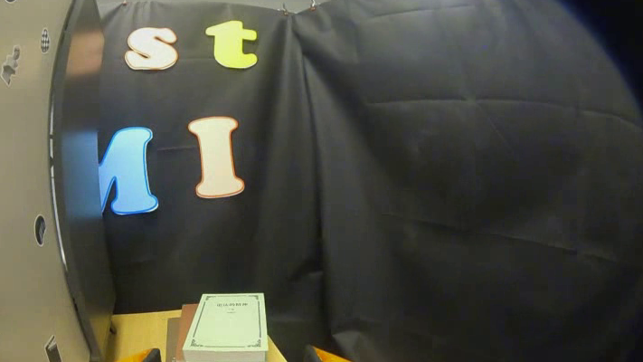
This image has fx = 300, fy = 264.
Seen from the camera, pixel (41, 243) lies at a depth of 7.9 in.
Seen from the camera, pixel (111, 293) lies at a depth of 19.7 in.
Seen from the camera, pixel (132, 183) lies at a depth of 26.0 in.
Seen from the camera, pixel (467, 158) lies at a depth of 24.5 in.
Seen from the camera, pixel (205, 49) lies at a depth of 32.6 in.
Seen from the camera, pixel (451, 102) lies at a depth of 25.8 in.
